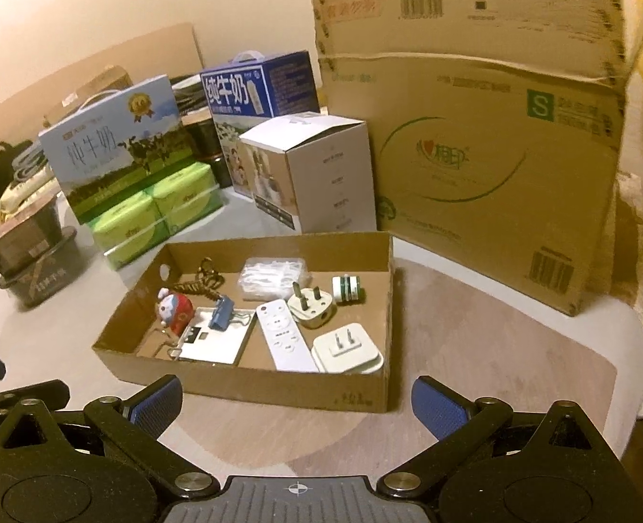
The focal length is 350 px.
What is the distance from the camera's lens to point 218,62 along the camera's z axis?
5.251ft

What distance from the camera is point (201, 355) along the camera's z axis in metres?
0.40

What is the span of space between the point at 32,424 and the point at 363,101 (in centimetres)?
47.6

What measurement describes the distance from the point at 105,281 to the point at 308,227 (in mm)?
407

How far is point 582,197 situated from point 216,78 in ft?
1.93

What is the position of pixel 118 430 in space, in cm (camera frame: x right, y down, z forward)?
(-4.6, 3.8, 6.5)

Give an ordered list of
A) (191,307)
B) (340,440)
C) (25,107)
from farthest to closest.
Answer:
1. (25,107)
2. (191,307)
3. (340,440)

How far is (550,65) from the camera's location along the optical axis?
242 mm

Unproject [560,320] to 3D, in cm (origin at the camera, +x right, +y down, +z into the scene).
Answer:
(29.5, 6.4, 36.2)

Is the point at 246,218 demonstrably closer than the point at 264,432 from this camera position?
No

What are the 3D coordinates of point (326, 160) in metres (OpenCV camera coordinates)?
(0.008, -0.127, 0.438)

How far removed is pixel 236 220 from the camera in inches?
25.96

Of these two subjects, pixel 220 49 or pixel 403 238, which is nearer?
pixel 403 238

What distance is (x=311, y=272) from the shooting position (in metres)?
0.50

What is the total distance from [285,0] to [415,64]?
112.4 centimetres

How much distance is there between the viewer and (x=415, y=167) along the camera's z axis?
0.44 m

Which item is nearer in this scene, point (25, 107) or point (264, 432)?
point (264, 432)

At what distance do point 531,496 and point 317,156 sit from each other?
0.42m

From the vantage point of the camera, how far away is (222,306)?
0.43 meters

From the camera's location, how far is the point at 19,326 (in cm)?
50.8

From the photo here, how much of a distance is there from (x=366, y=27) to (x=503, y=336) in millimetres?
401

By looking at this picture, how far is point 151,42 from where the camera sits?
1.43m

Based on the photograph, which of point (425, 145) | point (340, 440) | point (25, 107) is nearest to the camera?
point (340, 440)
